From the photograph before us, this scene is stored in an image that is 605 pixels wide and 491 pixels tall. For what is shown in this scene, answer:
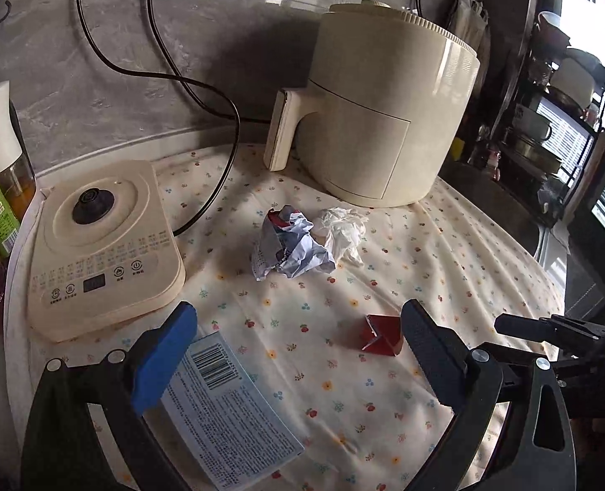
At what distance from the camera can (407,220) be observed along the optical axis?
33.2 cm

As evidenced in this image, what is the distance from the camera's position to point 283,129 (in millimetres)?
282

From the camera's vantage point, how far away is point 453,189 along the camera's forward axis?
434 millimetres

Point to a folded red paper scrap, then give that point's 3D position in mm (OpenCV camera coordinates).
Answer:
[381, 334], at (68, 77, 204)

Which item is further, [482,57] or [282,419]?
[482,57]

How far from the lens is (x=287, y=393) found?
0.544 ft

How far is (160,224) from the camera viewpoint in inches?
8.65

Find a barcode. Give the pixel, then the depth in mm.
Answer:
[216, 365], 151 mm

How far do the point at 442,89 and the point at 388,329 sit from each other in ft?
0.850

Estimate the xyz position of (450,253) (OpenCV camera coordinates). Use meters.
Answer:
(0.187, 0.012, 0.286)

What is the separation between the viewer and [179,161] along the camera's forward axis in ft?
1.036

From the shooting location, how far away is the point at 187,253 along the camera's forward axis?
230mm

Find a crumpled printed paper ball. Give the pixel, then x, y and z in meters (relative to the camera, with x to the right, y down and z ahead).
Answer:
(289, 244), at (-0.010, -0.001, 0.212)

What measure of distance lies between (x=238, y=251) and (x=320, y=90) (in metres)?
0.215

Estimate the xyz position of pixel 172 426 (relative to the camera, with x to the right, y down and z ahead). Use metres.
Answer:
(-0.088, 0.127, 0.128)

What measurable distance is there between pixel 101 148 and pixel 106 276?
216mm

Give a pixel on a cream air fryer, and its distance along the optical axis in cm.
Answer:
[381,106], 23.1 cm

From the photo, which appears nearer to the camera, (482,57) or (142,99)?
(142,99)

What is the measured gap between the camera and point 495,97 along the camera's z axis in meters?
0.520

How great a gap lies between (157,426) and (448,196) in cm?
49.7

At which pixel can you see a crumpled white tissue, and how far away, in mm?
(343, 228), 263 mm

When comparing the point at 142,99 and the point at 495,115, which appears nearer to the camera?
the point at 142,99
